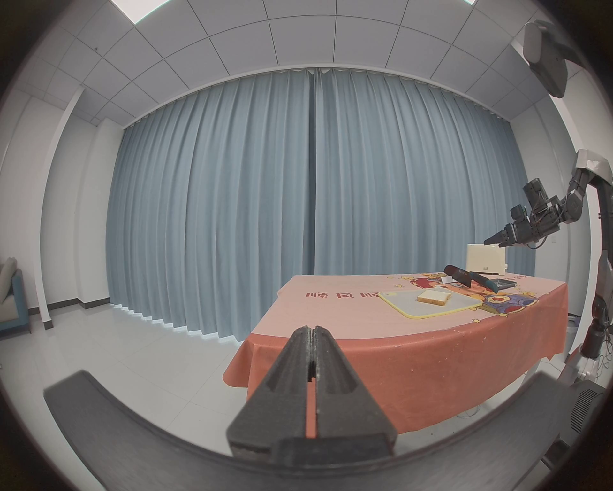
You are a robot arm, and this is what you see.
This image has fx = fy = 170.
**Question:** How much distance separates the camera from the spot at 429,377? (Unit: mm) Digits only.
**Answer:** 178

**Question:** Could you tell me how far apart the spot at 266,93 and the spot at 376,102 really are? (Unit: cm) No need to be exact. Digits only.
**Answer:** 112

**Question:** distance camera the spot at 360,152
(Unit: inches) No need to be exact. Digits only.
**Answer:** 50

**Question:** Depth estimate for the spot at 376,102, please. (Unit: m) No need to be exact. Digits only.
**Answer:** 1.26

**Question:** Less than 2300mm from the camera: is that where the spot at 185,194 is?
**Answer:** yes

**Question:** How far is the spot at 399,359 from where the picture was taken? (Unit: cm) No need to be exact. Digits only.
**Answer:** 19

